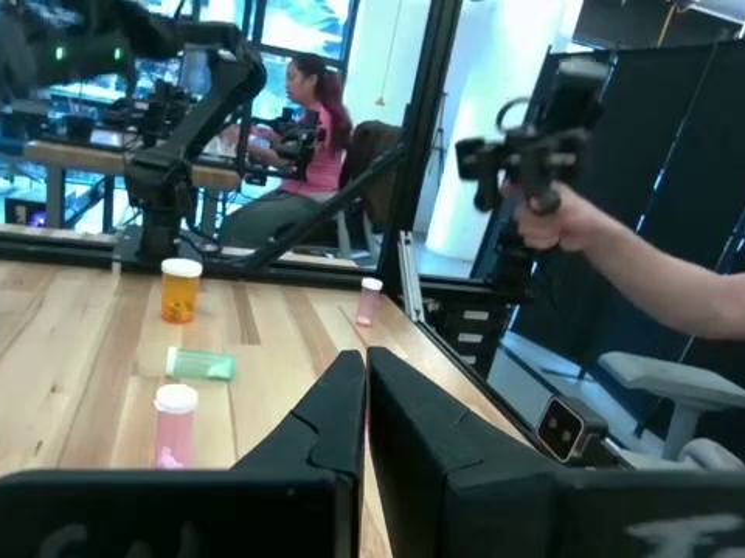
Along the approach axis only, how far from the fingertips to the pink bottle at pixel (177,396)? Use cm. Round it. 19 centimetres from the fingertips.
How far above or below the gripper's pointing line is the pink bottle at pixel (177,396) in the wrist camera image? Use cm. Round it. About 13 centimetres down.
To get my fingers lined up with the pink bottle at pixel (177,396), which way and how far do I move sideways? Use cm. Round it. Looks like 10 centimetres left.
